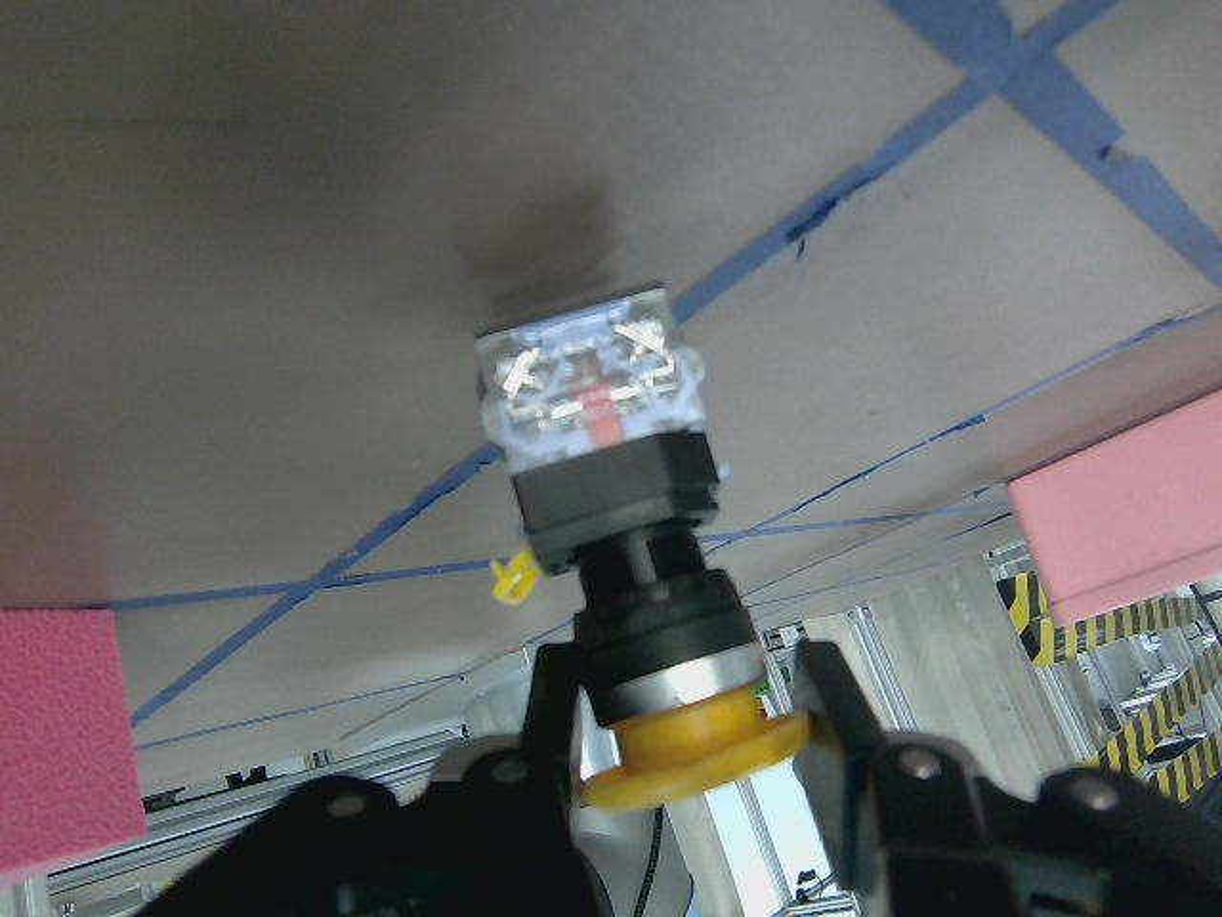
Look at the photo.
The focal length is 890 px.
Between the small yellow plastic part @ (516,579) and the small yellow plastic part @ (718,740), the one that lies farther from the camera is the small yellow plastic part @ (516,579).
